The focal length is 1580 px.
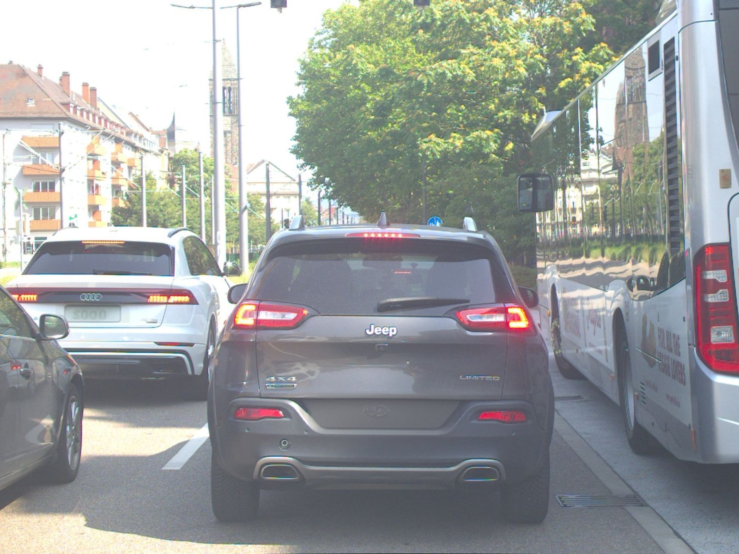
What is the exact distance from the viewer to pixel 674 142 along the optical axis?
8.52 m

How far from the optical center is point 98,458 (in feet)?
36.7

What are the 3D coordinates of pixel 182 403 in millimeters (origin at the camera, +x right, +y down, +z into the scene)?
(-1759, 1182, 14929)

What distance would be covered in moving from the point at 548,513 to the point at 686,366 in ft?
3.98

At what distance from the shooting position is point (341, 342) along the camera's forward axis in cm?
782

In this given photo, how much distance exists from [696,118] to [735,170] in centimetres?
43

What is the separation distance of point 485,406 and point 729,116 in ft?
6.28

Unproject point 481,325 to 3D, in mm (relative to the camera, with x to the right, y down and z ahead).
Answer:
(556, 238, 7870)

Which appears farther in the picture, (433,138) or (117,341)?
(433,138)

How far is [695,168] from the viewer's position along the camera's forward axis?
807 cm

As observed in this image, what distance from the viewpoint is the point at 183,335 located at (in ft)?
47.0

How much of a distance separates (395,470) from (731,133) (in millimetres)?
2396

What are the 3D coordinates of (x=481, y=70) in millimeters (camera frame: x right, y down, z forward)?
(4494, -8252, 63503)

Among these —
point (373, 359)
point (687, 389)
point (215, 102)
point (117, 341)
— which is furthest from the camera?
point (215, 102)

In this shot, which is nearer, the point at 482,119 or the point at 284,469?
the point at 284,469

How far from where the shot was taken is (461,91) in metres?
67.3

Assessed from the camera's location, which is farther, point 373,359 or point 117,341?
point 117,341

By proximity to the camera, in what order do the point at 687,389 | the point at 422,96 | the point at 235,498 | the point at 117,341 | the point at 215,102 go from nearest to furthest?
1. the point at 235,498
2. the point at 687,389
3. the point at 117,341
4. the point at 215,102
5. the point at 422,96

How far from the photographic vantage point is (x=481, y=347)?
7.84 metres

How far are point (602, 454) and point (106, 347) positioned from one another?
4873mm

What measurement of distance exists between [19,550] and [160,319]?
6459mm

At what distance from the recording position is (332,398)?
7.85 m

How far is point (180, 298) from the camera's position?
47.3 feet
